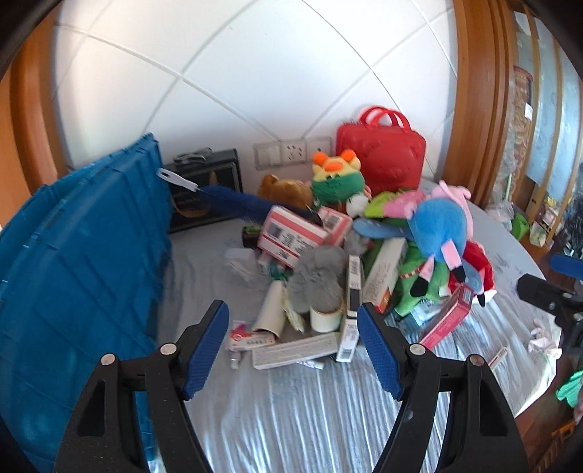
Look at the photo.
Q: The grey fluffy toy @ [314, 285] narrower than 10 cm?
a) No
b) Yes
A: b
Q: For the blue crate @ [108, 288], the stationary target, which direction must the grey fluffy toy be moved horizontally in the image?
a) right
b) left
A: b
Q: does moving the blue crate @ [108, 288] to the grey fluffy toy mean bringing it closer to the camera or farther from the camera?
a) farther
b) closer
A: a
